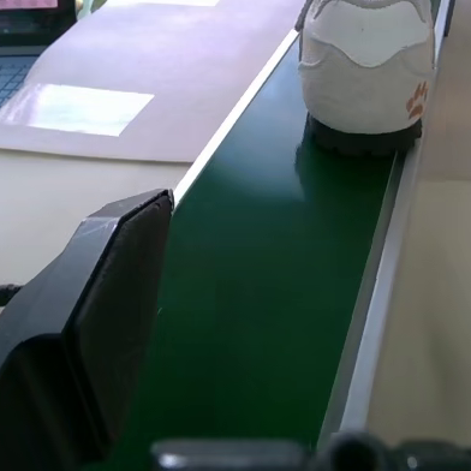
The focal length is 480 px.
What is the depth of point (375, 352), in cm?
11.8
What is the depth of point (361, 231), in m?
0.15
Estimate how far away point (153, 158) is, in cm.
29.4
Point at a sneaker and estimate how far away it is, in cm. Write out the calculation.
Pixel: (365, 23)
Edge pixels: (300, 49), (433, 49)
Size in the image = 433 - 300 = 133 px
Actual size ~ 4.8 cm
Distance from the camera = focal length * actual size / size in the image = 480 * 4.8 / 133 = 17.3 cm
